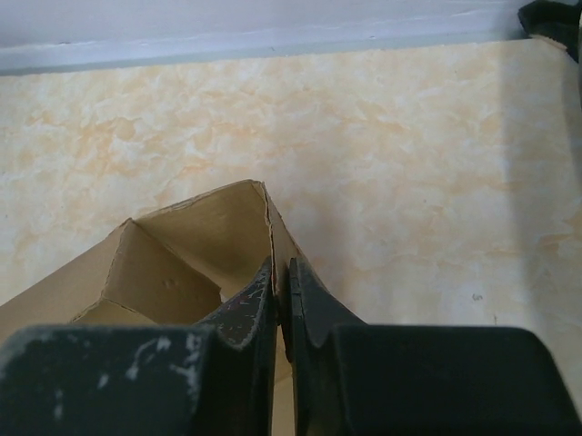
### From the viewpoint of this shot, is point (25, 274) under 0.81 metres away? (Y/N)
Y

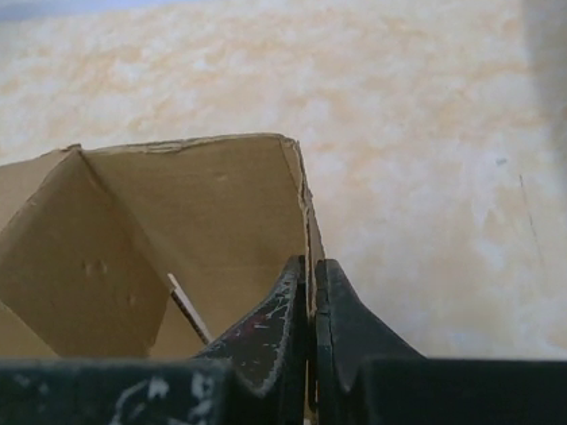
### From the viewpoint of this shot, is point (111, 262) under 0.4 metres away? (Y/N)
Y

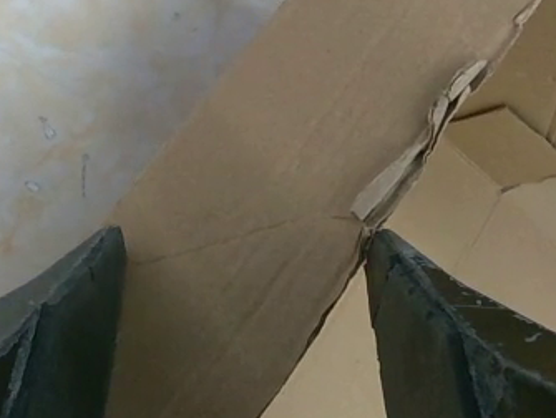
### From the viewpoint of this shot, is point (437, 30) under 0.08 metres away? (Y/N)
N

